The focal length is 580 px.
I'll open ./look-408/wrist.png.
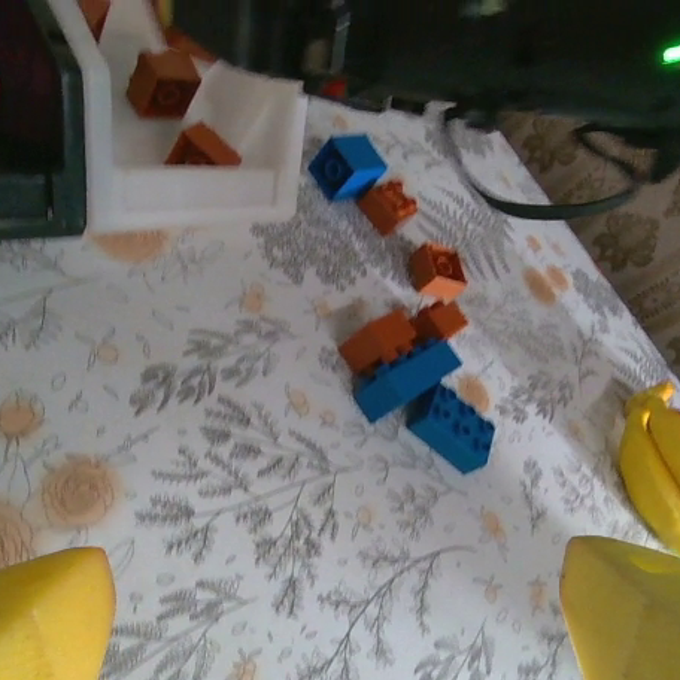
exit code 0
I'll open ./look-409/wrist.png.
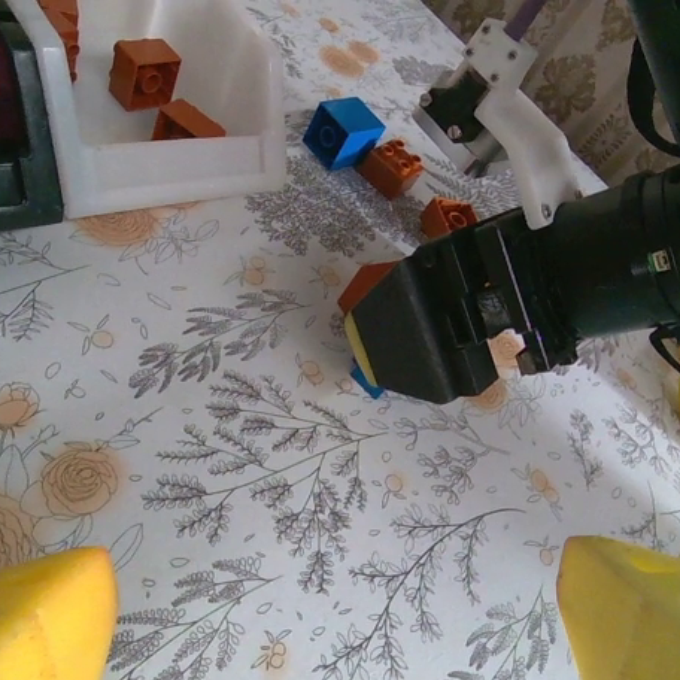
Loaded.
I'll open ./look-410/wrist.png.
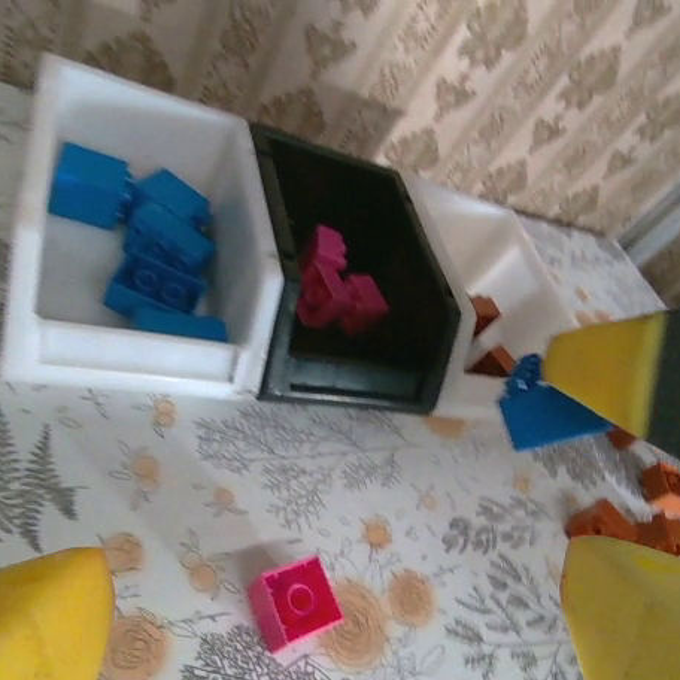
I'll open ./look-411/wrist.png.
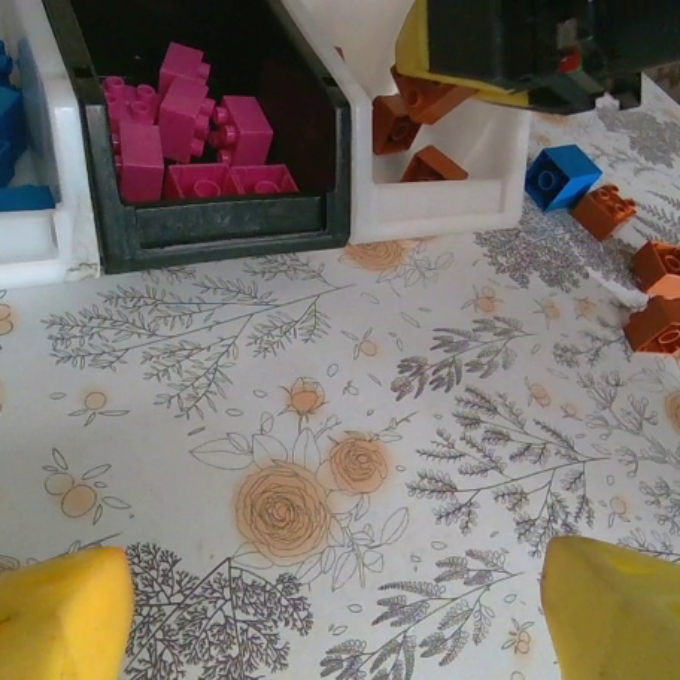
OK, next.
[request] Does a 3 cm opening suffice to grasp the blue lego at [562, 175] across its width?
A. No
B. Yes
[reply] A
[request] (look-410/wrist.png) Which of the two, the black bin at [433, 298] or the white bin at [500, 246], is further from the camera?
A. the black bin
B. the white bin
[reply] B
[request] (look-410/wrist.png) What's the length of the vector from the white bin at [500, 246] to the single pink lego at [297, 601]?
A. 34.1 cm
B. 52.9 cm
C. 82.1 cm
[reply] A
